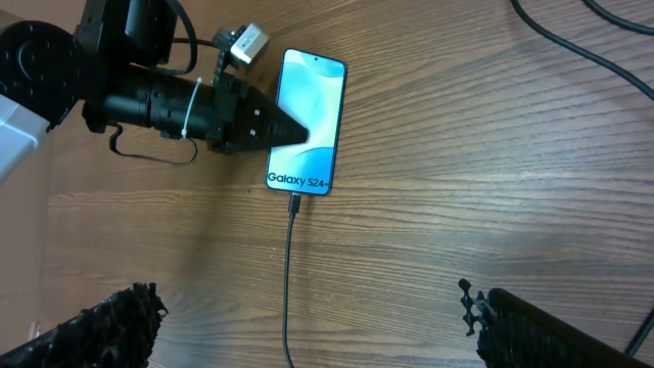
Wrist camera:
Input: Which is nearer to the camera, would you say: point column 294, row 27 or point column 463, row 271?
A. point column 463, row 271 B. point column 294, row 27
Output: A. point column 463, row 271
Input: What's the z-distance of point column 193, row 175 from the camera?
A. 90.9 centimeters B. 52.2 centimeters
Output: B. 52.2 centimeters
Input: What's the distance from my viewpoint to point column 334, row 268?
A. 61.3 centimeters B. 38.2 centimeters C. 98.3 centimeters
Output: B. 38.2 centimeters
